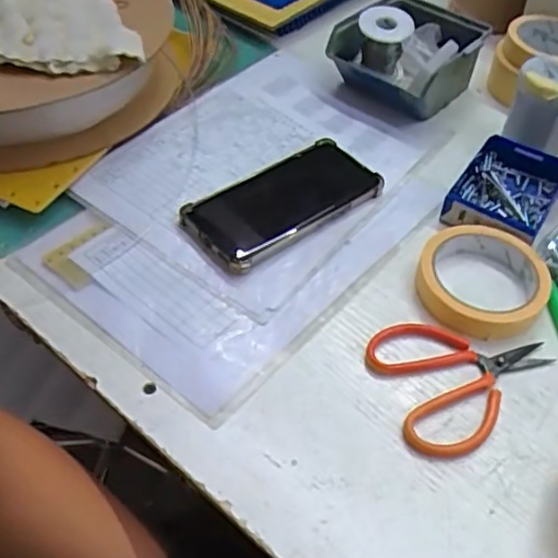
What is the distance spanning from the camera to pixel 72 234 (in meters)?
0.51

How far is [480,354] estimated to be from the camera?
1.431 ft

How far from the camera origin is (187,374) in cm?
42.7

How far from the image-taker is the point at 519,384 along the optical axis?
1.399 feet

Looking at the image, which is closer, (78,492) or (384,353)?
(78,492)

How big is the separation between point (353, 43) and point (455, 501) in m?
0.48

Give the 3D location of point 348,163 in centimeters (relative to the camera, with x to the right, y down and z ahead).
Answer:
(6.3, -10.4, 56.8)

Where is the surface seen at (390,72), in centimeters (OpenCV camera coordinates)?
(11.7, -21.6, 65.4)

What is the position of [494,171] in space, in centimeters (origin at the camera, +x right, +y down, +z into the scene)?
(20.4, -10.1, 58.8)

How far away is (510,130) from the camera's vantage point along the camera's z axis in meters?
0.61

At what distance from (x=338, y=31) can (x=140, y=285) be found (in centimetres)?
35.2

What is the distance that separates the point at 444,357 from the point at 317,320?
9.4 centimetres

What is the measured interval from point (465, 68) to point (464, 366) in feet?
1.16

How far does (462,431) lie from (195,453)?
0.17 metres

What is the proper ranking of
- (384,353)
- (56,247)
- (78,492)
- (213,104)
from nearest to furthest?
(78,492), (384,353), (56,247), (213,104)

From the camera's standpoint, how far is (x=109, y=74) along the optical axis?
0.54 meters

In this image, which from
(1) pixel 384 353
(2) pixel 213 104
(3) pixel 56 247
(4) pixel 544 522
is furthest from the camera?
(2) pixel 213 104

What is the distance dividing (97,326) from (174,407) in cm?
8.9

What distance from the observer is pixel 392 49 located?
633 mm

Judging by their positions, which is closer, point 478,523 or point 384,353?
point 478,523

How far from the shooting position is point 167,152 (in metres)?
0.58

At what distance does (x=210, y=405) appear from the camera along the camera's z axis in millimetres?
408

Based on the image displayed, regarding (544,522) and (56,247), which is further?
(56,247)
